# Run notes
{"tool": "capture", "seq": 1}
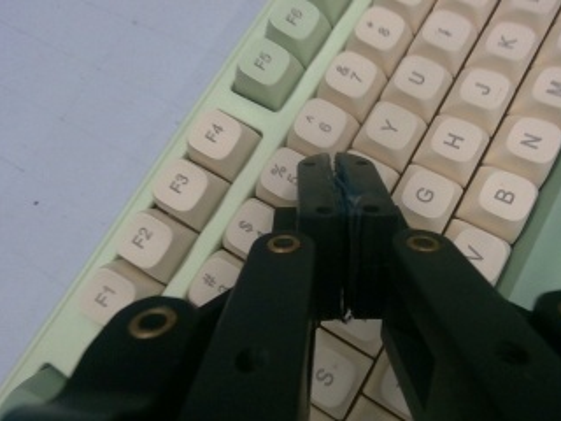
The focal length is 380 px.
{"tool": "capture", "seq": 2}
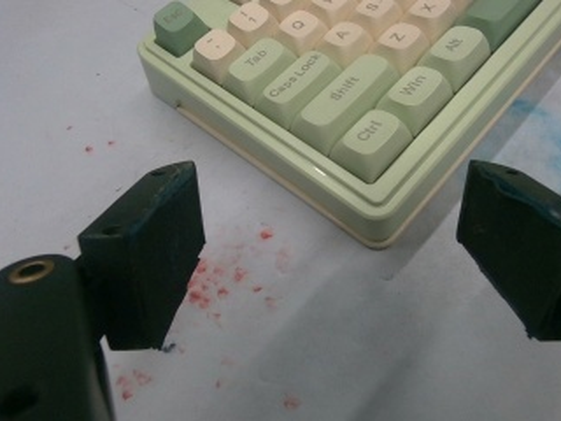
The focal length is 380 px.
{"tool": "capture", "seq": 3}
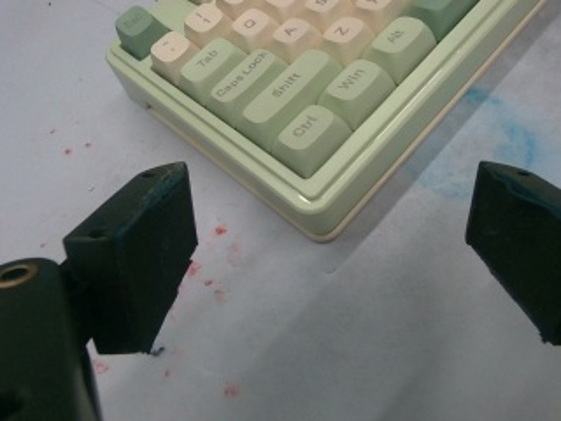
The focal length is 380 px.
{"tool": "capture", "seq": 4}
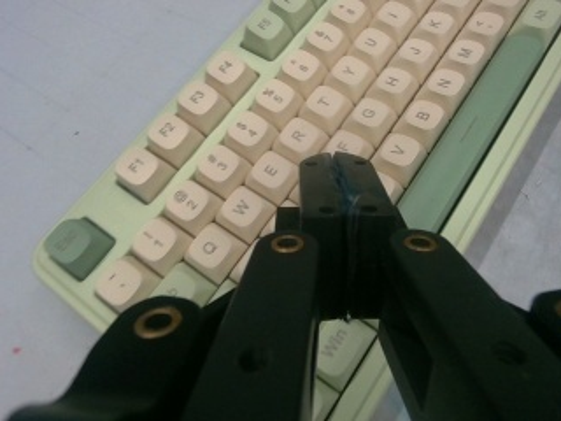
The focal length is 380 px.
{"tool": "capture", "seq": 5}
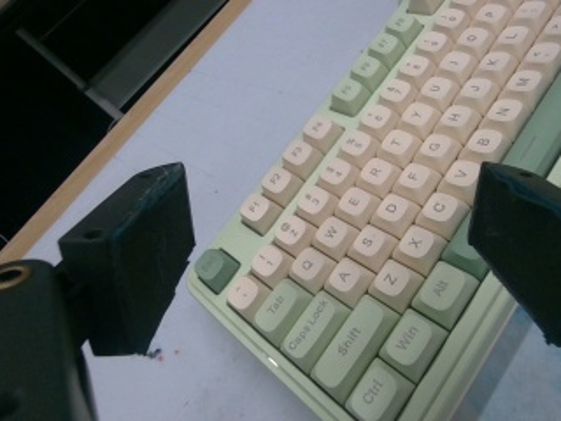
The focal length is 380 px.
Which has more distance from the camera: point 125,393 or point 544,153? point 125,393
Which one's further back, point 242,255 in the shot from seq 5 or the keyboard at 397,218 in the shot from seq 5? point 242,255 in the shot from seq 5
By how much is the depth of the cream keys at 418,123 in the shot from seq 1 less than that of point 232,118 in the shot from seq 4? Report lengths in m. 0.055m
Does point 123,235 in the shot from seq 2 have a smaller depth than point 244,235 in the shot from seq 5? yep
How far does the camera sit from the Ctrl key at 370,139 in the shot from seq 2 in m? ~0.117m
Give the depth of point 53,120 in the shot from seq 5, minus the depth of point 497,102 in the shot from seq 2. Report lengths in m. 1.384m
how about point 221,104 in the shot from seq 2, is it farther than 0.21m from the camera nope
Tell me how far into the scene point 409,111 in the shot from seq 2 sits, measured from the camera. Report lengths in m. ~0.120m
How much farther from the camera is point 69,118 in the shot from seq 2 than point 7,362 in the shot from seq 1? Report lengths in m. 0.053m
